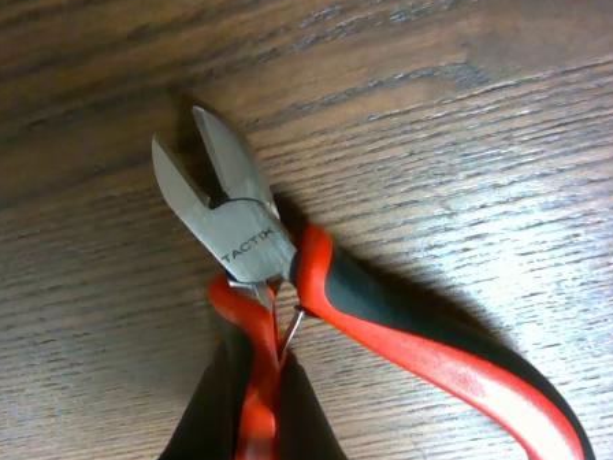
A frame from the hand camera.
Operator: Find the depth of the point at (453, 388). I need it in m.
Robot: The range from the camera to the point at (453, 388) is 0.093 metres.
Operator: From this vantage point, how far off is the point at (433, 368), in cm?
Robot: Looking through the camera, the point at (433, 368) is about 9.1 centimetres away.
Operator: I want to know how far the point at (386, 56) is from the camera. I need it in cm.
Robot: From the viewpoint of this photo, the point at (386, 56) is 7.5 centimetres away.
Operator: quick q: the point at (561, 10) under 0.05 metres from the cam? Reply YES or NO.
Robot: NO
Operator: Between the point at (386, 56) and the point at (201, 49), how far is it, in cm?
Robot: Going straight from the point at (201, 49) to the point at (386, 56) covers 3.1 centimetres.
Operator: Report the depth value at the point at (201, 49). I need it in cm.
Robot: Seen from the camera, the point at (201, 49) lies at a depth of 7.1 centimetres.
